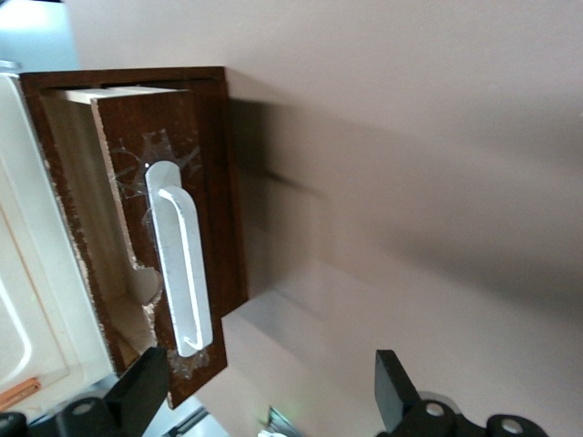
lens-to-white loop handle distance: 33.3 centimetres
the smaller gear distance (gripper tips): No smaller gear in this image
